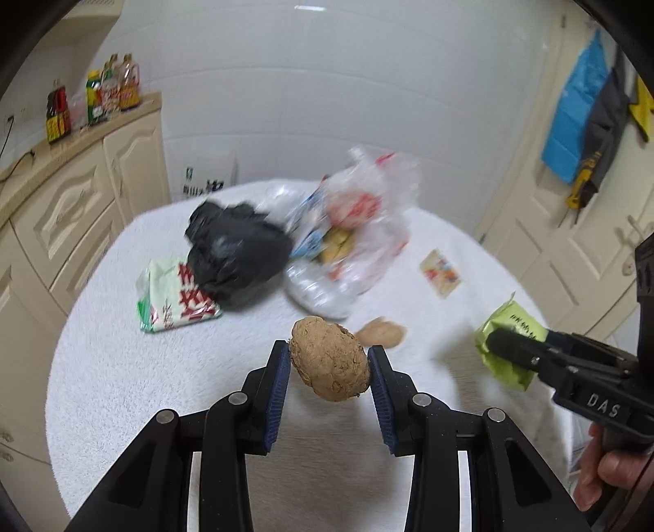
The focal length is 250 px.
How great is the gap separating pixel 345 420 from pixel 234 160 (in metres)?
1.045

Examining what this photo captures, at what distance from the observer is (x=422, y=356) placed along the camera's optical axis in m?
0.240

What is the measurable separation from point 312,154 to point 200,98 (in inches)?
21.06

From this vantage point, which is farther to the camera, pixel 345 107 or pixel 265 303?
pixel 345 107

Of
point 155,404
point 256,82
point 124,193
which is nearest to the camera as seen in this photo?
point 155,404

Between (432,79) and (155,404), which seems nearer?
(155,404)

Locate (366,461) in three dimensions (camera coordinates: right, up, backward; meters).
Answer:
(0.037, -0.160, -0.168)

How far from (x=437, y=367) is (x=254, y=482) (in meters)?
0.208

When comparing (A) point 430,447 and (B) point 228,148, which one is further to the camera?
(B) point 228,148

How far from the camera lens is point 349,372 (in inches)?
3.76

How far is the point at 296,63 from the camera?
2.204ft

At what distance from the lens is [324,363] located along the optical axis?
9.7cm

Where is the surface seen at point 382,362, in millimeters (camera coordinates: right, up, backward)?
(24, -37, -96)

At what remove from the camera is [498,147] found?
817 millimetres

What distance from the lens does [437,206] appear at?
1086 millimetres

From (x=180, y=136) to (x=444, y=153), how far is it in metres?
1.132

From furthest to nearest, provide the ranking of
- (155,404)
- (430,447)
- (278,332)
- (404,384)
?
(278,332) → (155,404) → (404,384) → (430,447)

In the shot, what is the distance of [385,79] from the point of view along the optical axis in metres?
0.700

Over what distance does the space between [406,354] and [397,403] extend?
0.184 metres

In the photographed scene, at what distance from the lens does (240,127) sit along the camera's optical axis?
0.858 meters

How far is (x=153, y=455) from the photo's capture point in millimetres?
43

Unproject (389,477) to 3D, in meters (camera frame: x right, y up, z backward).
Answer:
(0.057, -0.175, -0.157)

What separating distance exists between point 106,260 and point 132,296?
81 millimetres
